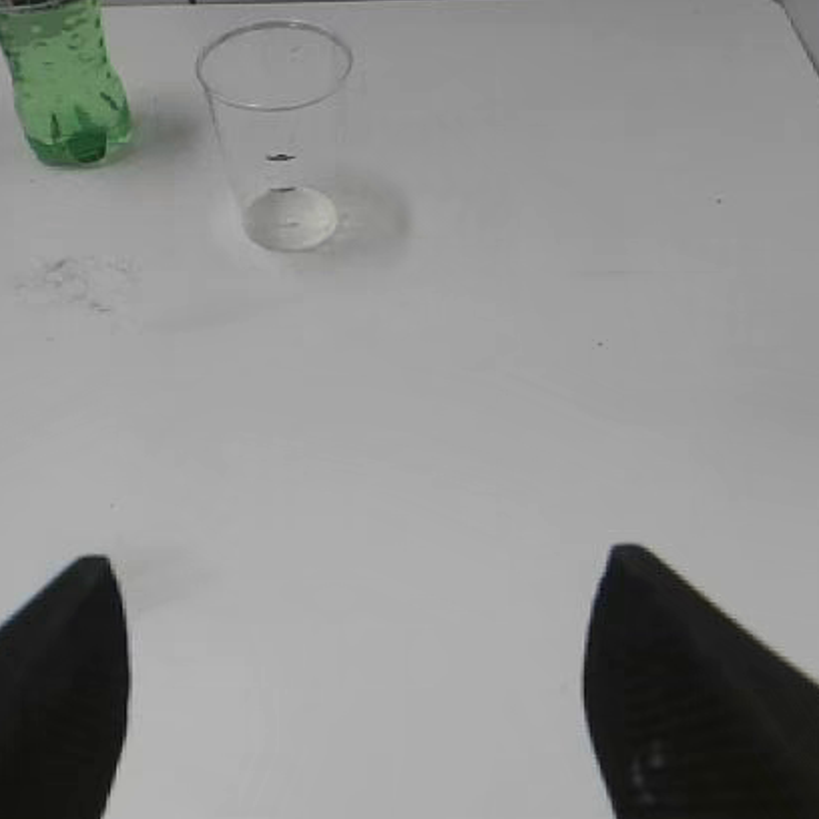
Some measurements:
(1) Is the cup at pixel [271, 77] rightward of where the gripper currently is?
A: No B: Yes
Solution: A: No
(2) How much further along its pointing direction must the tool tip go to reach the level of the cup at pixel [271, 77]?
A: 0.277 m B: 0.422 m
Solution: B: 0.422 m
(3) Where is the cup at pixel [271, 77] vertically relative to where my hand is pointing, in the wrist camera image?
A: up 0.028 m B: down 0.028 m
Solution: A: up 0.028 m
